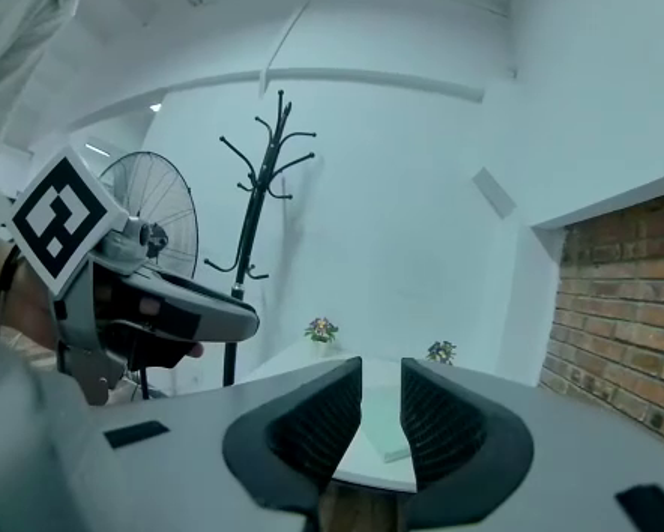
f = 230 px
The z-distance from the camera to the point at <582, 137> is 34.8 cm.
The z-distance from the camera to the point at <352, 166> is 101.5 cm.
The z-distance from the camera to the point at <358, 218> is 99.6 cm.
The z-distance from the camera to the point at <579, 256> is 49.6 cm.
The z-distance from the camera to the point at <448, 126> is 90.1 cm.
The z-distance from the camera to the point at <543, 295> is 63.1 cm.
